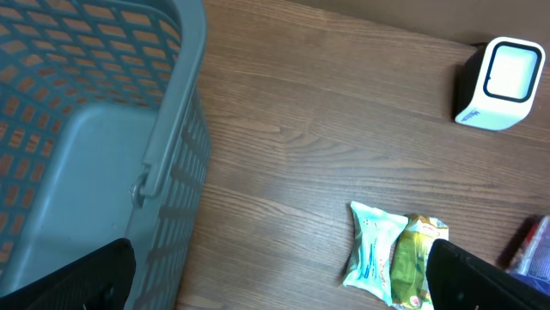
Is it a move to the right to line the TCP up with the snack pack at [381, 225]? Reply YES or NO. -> YES.
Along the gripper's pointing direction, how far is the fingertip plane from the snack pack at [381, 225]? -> About 10.1 inches.
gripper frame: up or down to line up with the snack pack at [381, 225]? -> Down.
